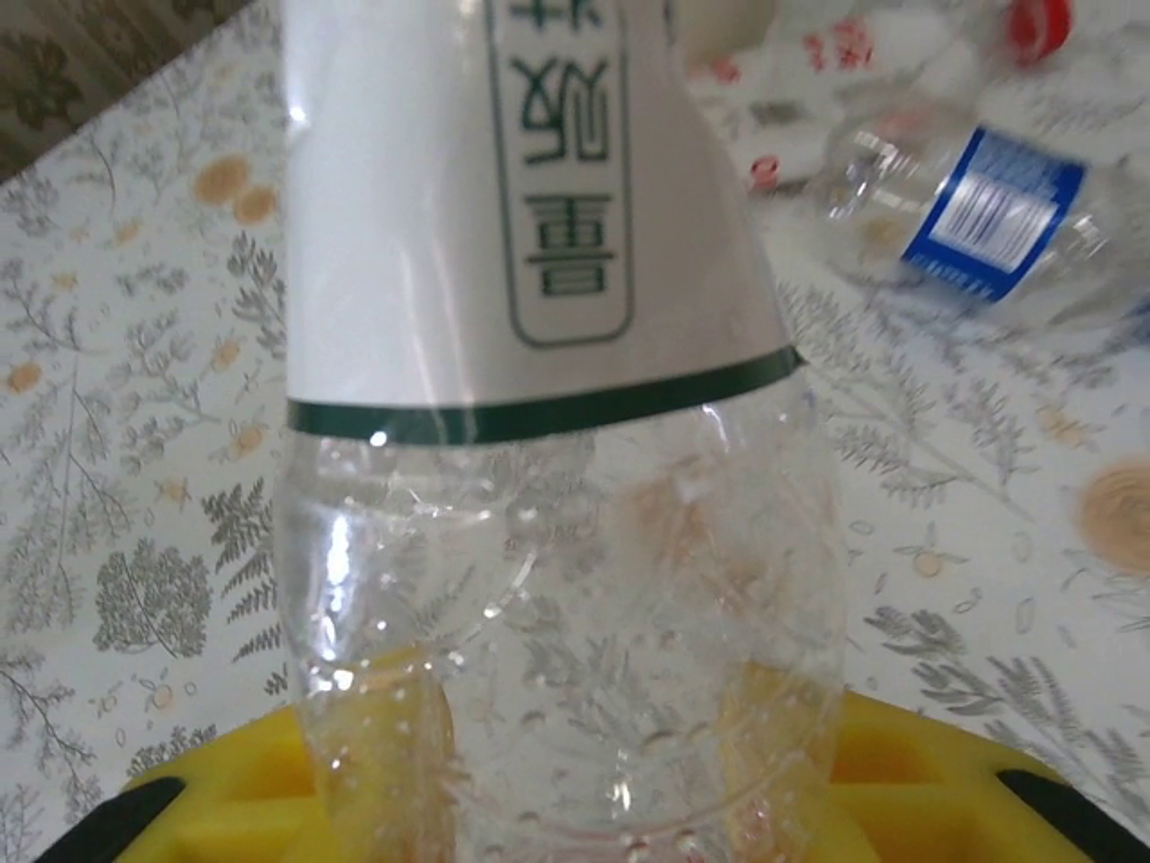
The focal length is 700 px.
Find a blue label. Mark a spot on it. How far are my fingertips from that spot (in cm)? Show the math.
Where the fingertips would meet: pixel (589, 698), depth ≈ 9.3 cm
Blue label: pixel (1008, 196), depth ≈ 25.0 cm
Forward = object depth − fingertip depth = 25.0 − 9.3 = 15.7 cm
Right of the fingertips ≈ 15.3 cm
Down from the fingertips ≈ -12.0 cm
Straight-line distance = √(forward² + right² + down²) = √(15.7² + 15.3² + (-12.0)²) = 25.0 cm
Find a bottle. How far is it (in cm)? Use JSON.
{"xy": [1035, 232], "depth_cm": 24.9}
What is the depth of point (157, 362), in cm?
38.3
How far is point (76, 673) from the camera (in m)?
0.313
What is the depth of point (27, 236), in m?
0.454
